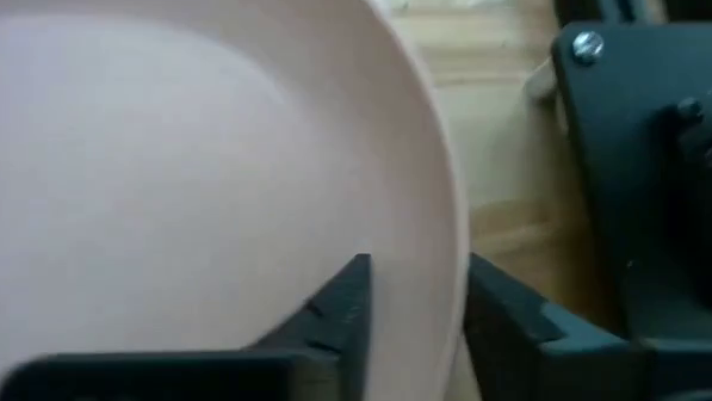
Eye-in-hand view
The TCP, moving up or down in the tool frame to center on the pink plate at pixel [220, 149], needs to go three centimetres up.
The side of the gripper that the pink plate is on is the left.
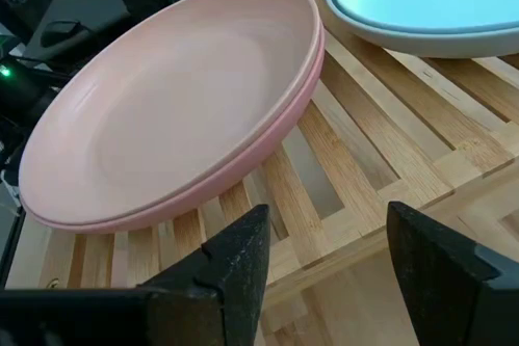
The TCP, moving up or down in the tool frame to center on the pink plate at pixel [188, 86], needs to go two centimetres up.
The side of the gripper that the light blue plate at pixel [412, 2] is on is the right.
